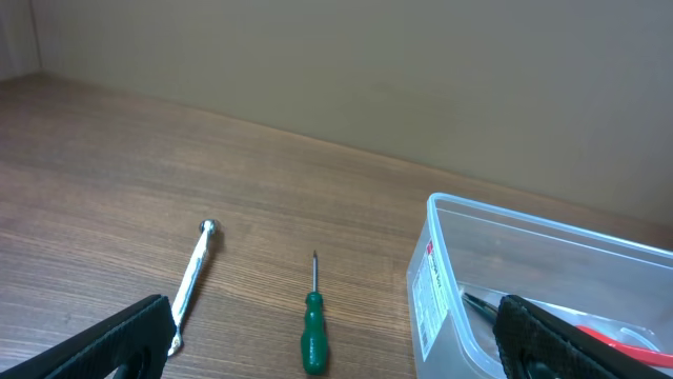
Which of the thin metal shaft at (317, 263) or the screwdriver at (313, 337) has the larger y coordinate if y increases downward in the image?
the screwdriver
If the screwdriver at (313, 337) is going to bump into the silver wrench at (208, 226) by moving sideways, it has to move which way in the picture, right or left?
left
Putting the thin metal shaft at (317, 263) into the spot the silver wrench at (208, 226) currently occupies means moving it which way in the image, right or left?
left
